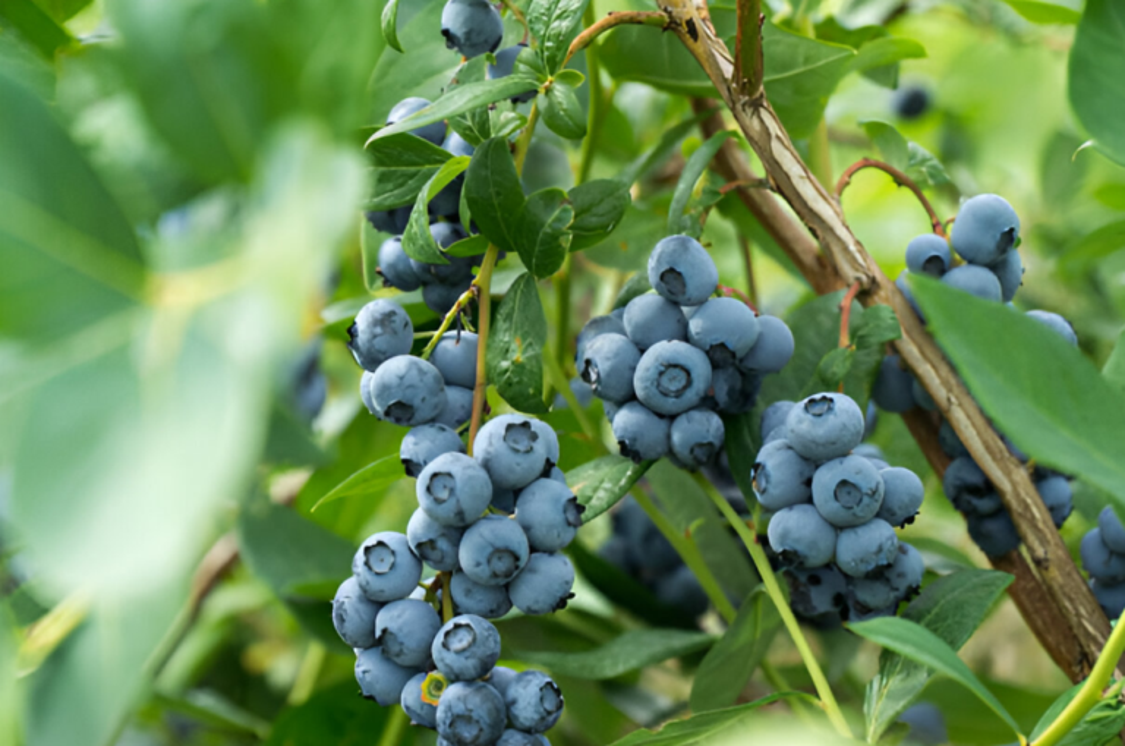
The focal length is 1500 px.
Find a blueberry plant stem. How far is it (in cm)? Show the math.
Location: (782, 608)
Opposite edges: (700, 477), (850, 737)
Span in the image = √((850 − 700)² + (737 − 477)²) = 300 px
True span ≈ 6.5 cm
Depth = focal length × true span / span in the image = 1500 × 6.5 / 300 = 32.5 cm
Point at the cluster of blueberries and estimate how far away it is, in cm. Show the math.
Location: (904, 392)
Opposite edges: (966, 201), (992, 556)
Span in the image = √((992 − 966)² + (556 − 201)²) = 356 px
True span ≈ 8.1 cm
Depth = focal length × true span / span in the image = 1500 × 8.1 / 356 = 34.1 cm
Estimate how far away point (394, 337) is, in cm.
31.4
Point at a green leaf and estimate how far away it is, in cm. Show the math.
Location: (621, 654)
Opposite edges: (520, 660), (714, 639)
Span in the image = √((714 − 520)² + (660 − 639)²) = 195 px
True span ≈ 4.9 cm
Depth = focal length × true span / span in the image = 1500 × 4.9 / 195 = 37.7 cm
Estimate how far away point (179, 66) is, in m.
0.21
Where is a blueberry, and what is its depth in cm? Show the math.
Location: (825, 427)
Opposite edges: (788, 434), (862, 418)
Span in the image = √((862 − 788)² + (434 − 418)²) = 76 px
True span ≈ 1.6 cm
Depth = focal length × true span / span in the image = 1500 × 1.6 / 76 = 31.6 cm
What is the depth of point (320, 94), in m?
0.21
